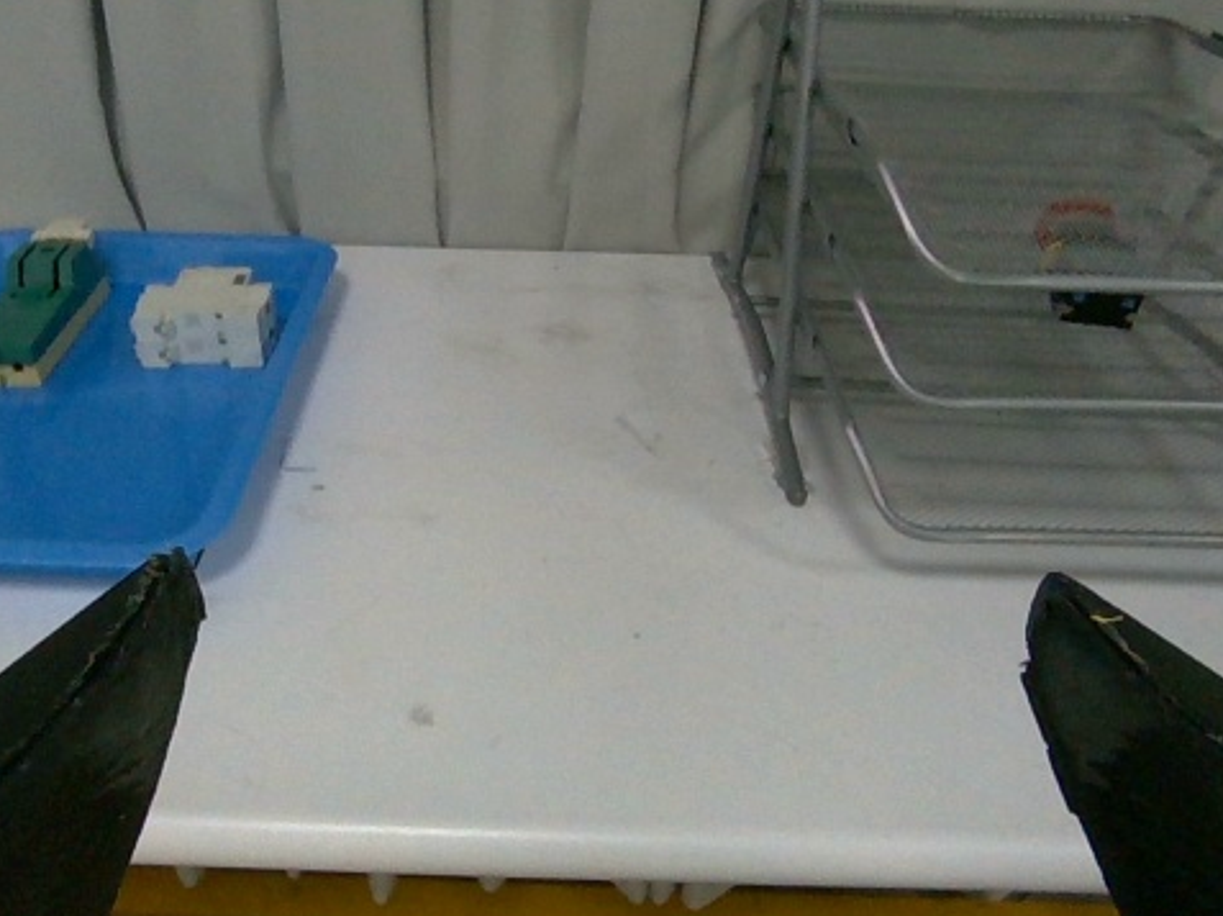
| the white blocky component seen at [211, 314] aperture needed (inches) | 3.2 |
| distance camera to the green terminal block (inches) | 24.6 |
